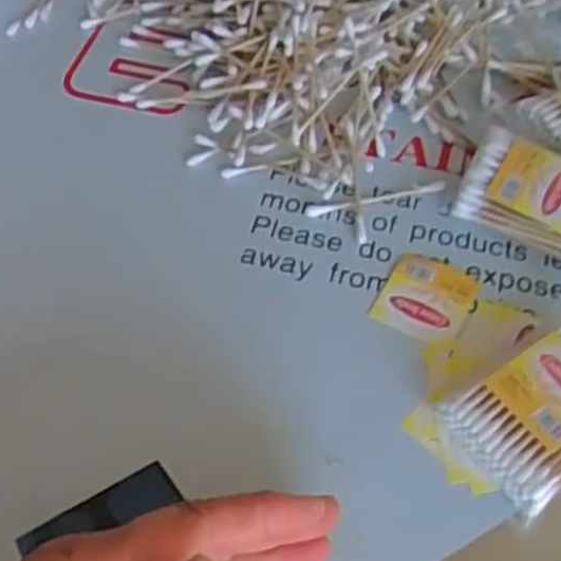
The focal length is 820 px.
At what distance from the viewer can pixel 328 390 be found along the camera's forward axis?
1.214 ft

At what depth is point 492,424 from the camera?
0.32 meters

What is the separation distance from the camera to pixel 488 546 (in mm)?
306

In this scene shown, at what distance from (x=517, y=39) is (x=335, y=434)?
261mm

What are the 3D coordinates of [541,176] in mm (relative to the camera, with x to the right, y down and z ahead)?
(126, -50, 391)

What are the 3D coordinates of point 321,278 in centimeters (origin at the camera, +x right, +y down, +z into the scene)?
(1.9, -0.1, 38.4)

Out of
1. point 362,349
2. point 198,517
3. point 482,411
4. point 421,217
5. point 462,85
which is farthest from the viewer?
point 462,85

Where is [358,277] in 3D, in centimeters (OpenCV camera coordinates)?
(3.7, -0.1, 38.1)

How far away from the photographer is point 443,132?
1.429 feet

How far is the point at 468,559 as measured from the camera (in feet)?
1.00

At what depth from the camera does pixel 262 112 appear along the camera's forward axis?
1.370 feet

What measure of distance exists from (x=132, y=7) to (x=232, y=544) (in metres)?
0.35

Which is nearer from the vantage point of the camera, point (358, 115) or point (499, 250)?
point (499, 250)

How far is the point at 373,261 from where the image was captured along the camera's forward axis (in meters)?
0.39

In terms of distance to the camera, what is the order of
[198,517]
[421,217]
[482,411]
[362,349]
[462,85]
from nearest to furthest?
[198,517]
[482,411]
[362,349]
[421,217]
[462,85]

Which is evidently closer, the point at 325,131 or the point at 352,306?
the point at 352,306

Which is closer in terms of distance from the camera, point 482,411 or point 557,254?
point 482,411

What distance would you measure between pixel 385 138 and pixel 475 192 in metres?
0.07

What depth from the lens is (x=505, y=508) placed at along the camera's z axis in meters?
0.32

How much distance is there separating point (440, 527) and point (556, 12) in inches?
12.68

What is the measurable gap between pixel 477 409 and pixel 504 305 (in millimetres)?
70

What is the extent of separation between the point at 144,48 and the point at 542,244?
0.25m

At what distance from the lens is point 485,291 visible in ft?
1.24
